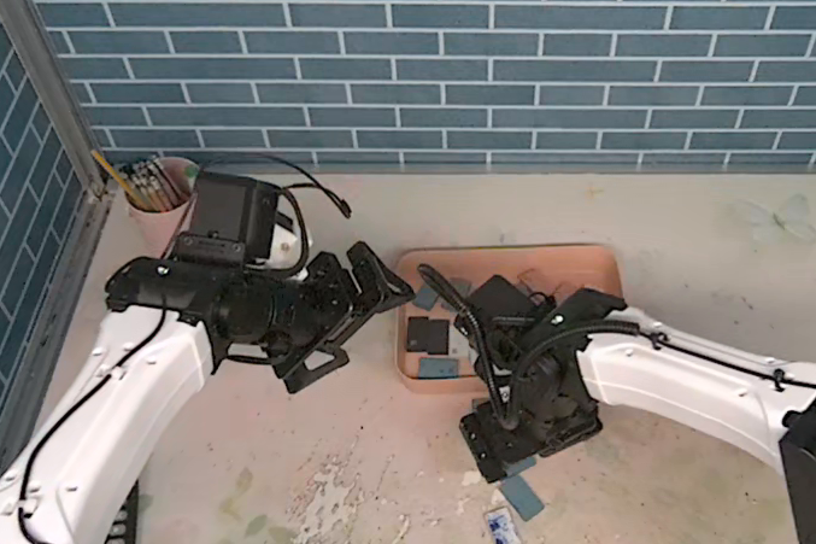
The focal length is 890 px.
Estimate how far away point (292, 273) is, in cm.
72.2
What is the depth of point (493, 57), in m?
1.127
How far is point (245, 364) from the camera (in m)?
0.714
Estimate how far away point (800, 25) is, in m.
1.095
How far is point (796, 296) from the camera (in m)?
1.095
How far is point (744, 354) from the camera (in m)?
0.602
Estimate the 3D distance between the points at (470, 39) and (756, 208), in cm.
44.6
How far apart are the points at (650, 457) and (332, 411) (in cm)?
35.6
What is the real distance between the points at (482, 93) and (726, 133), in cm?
34.8
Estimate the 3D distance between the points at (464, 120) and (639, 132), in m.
0.243
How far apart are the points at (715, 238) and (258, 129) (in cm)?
63.6
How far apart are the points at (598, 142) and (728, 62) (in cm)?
21.3
